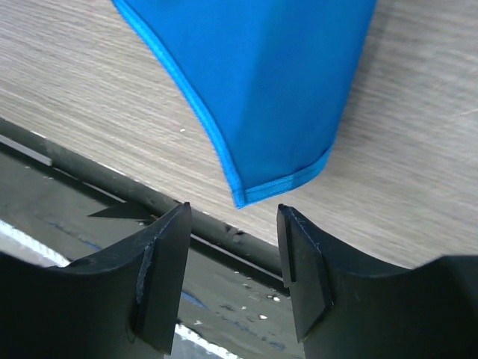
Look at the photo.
Q: whats the distance to the bright blue napkin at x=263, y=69 from the gripper fingers
In centimeters, please. Round it. Format: JSON
A: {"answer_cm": 7}
